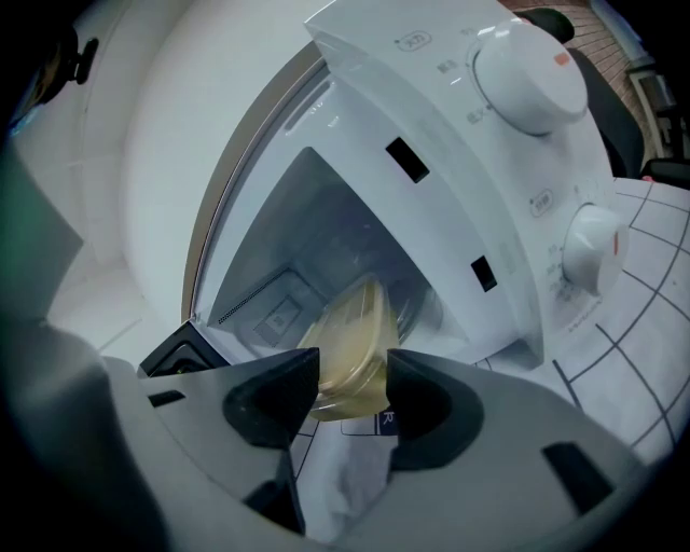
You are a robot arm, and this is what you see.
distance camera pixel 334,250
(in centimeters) 39.8 cm
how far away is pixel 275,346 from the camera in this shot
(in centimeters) 29.4 cm
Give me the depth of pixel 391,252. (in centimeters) 36.1 cm
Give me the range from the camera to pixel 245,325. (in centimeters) 25.9 cm
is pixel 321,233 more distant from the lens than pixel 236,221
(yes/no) yes
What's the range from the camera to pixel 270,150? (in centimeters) 8.0 cm
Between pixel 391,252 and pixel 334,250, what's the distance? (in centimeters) 13.7 cm
